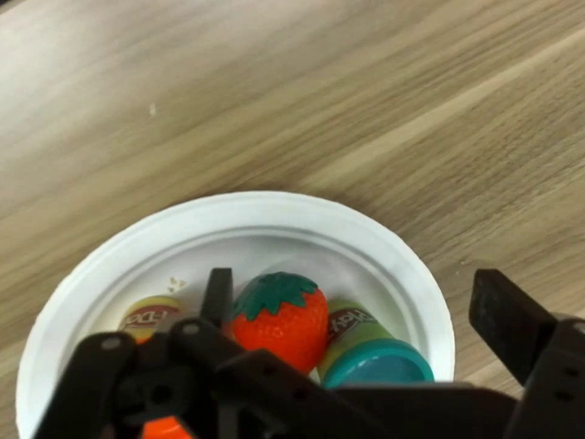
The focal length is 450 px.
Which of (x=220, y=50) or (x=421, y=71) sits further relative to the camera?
(x=421, y=71)

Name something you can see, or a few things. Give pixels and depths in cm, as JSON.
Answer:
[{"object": "plushy", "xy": [283, 329], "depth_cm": 18.5}, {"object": "teal-lidded tub", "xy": [362, 341], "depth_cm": 19.5}, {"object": "plate", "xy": [267, 210], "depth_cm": 19.5}]

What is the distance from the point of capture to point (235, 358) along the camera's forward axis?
96 millimetres

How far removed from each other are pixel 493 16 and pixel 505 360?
0.15 metres

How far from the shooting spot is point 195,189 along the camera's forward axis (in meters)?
0.20

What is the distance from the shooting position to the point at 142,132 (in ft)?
0.62

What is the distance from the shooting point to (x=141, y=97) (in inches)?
7.33

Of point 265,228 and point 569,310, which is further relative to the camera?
point 569,310

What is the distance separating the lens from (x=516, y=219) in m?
0.25

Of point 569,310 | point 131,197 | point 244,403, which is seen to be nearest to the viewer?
point 244,403

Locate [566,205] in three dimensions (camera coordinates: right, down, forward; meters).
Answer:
(0.150, -0.008, 0.253)

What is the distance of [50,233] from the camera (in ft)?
0.64

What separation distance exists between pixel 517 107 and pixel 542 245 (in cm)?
8.2

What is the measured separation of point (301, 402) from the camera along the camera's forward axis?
0.271 ft

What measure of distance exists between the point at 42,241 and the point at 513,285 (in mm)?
188

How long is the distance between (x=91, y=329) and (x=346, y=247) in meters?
0.12

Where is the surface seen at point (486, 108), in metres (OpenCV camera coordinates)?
(0.094, -0.054, 0.224)

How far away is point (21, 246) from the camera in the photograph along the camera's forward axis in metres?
0.19
